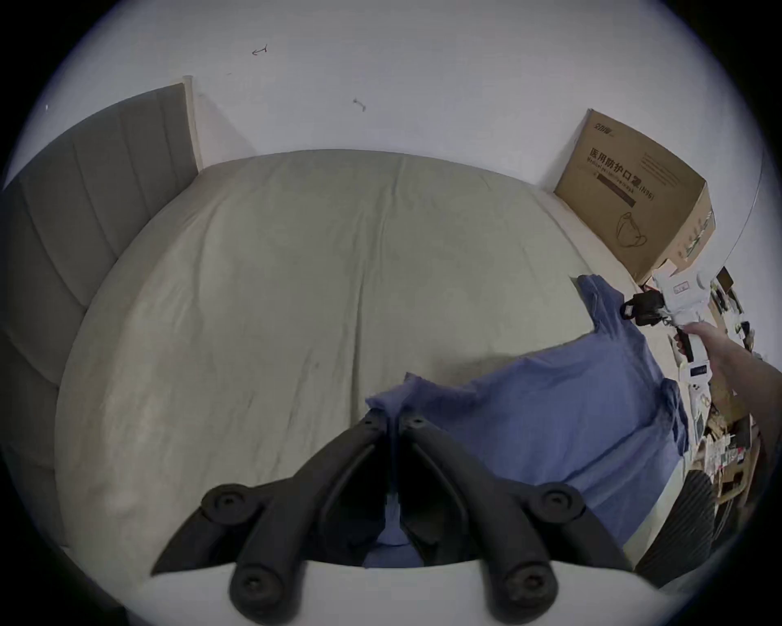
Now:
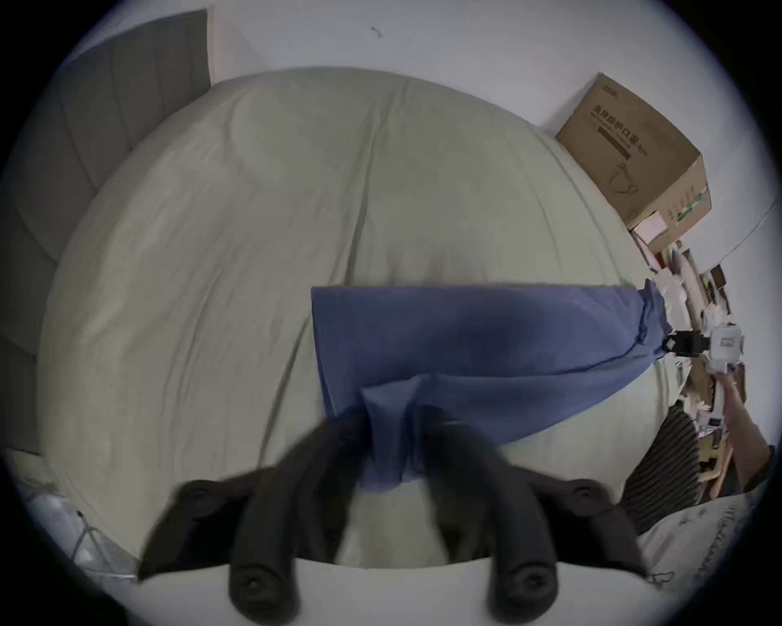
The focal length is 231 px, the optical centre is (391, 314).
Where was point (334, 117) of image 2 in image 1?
[313, 252]
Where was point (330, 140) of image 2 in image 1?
[308, 304]
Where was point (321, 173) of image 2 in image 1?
[300, 377]
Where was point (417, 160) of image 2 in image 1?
[415, 326]
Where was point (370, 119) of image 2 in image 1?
[356, 249]
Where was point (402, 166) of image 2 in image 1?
[396, 344]
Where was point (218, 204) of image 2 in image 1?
[198, 417]
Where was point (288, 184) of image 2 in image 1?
[266, 397]
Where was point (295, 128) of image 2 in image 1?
[268, 277]
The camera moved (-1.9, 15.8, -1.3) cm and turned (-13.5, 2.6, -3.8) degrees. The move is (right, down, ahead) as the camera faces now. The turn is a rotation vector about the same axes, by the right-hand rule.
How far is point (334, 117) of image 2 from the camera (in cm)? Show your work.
In image 1: (313, 252)
Lens distortion: too large to triangulate
Depth ≈ 27.8 cm
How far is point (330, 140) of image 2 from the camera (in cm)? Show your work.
In image 1: (308, 304)
Lens distortion: too large to triangulate
Depth ≈ 24.6 cm
